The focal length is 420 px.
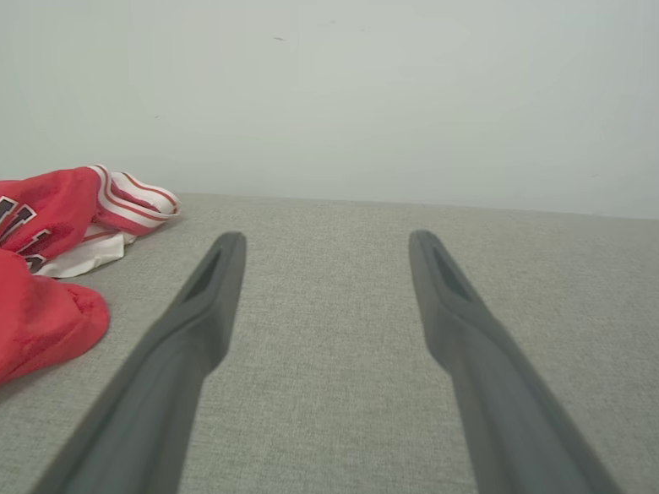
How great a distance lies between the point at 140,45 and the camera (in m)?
0.599

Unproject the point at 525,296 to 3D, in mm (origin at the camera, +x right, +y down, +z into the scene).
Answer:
(151, 39, 318)

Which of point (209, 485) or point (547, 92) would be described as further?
point (547, 92)

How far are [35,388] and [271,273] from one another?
0.174 meters

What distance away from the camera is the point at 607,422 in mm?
229

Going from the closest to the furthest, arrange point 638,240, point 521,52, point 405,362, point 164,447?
point 164,447 < point 405,362 < point 638,240 < point 521,52

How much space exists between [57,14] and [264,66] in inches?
12.69

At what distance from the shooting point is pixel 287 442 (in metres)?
0.226

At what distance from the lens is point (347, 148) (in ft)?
2.115

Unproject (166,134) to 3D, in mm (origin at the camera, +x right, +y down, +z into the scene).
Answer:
(-269, -186, 672)

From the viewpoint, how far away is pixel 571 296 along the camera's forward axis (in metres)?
0.316

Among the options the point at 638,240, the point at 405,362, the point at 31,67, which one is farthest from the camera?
the point at 31,67

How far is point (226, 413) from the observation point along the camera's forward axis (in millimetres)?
241

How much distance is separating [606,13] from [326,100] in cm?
39.7

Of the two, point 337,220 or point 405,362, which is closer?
point 405,362

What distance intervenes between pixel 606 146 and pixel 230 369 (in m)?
0.623

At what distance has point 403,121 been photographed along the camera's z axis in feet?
2.006

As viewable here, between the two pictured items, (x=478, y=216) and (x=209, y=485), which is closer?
(x=209, y=485)

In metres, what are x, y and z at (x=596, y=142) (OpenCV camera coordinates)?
(0.400, -0.157, 0.591)

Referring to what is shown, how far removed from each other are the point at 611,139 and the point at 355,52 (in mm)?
403

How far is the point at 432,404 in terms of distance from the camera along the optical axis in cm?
24.1

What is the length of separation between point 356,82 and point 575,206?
1.334 ft

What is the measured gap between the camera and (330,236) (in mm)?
401
